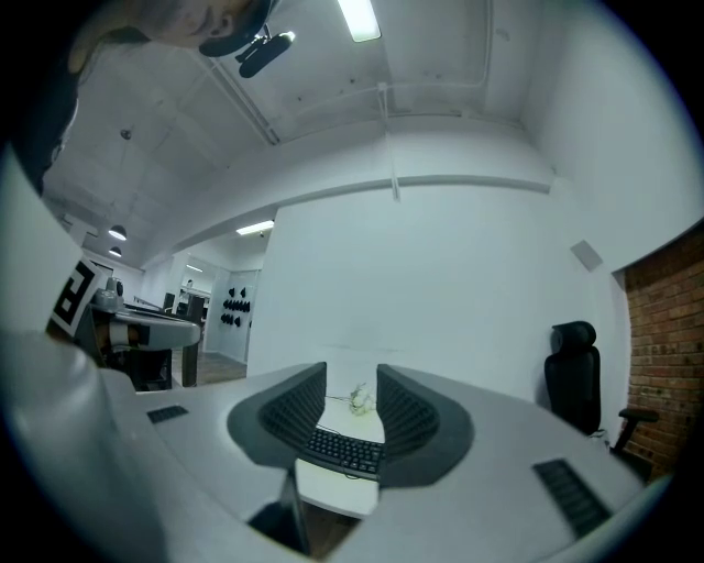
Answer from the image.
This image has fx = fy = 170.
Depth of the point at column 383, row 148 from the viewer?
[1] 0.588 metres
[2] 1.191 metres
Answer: [2]
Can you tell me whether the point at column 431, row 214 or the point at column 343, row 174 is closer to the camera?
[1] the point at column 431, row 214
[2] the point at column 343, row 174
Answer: [1]
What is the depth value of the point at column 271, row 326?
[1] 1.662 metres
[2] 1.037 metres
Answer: [2]
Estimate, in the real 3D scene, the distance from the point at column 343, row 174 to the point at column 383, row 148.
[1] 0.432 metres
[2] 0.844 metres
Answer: [1]
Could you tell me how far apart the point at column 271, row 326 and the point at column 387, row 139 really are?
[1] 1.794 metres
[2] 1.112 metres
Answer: [1]
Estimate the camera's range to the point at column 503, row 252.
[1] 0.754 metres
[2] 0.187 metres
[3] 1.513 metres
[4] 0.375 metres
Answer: [1]
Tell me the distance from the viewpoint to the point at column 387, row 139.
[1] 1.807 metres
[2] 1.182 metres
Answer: [2]
